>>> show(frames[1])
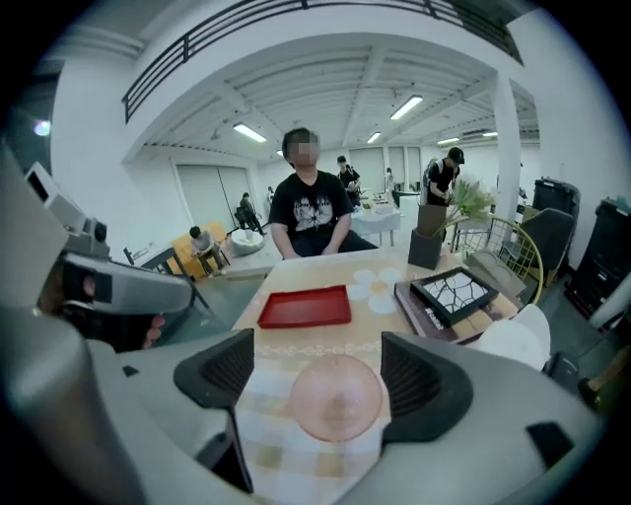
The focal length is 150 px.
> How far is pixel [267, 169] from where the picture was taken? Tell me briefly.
The distance from the camera to pixel [267, 169] is 4.71 m.
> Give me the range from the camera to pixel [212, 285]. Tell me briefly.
The z-distance from the camera to pixel [212, 285] is 1.93 m.
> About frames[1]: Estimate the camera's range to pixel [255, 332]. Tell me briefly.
The distance between the lens and pixel [255, 332] is 0.28 m.
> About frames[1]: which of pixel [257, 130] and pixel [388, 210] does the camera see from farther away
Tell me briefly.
Checking pixel [257, 130] against pixel [388, 210], the farther from the camera turns out to be pixel [257, 130].
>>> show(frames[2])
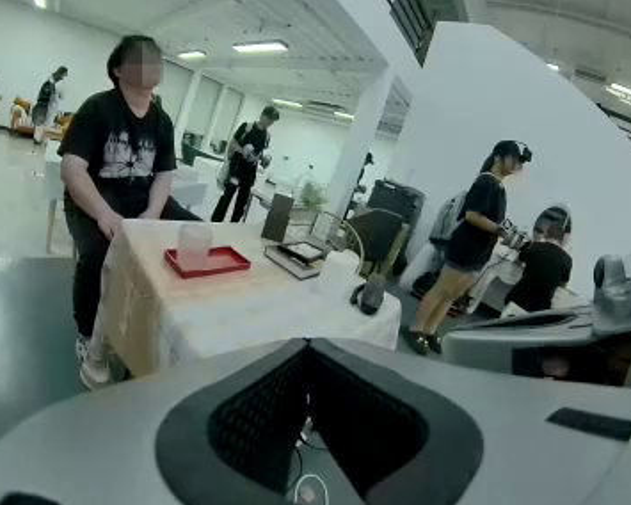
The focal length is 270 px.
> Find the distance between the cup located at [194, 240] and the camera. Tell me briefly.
In this image, the depth of the cup located at [194, 240] is roughly 0.54 m.
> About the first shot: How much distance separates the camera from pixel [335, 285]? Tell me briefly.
Pixel [335, 285] is at a depth of 0.36 m.
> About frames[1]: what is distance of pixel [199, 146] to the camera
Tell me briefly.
The estimated depth of pixel [199, 146] from the camera is 2.36 m.
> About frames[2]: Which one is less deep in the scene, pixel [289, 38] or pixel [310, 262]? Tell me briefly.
From the camera's viewpoint, the closer of pixel [289, 38] and pixel [310, 262] is pixel [310, 262].
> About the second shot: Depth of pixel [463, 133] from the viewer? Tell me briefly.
Pixel [463, 133] has a depth from the camera of 2.97 m.
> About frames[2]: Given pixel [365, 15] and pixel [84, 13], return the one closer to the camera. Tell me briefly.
Between pixel [365, 15] and pixel [84, 13], the one more in the foreground is pixel [365, 15].
